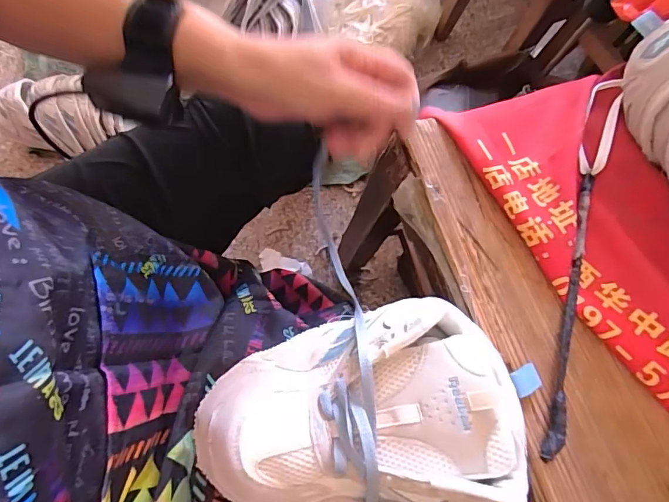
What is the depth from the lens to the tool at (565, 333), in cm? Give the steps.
Opposite edges: (592, 178), (550, 462)
True span across the line of sight ≈ 22.0 cm
Span in the image = √((592 − 550)² + (462 − 178)²) = 287 px
Focal length ≈ 430 px
Depth = focal length × true span / span in the image = 430 × 22.0 / 287 = 33.0 cm
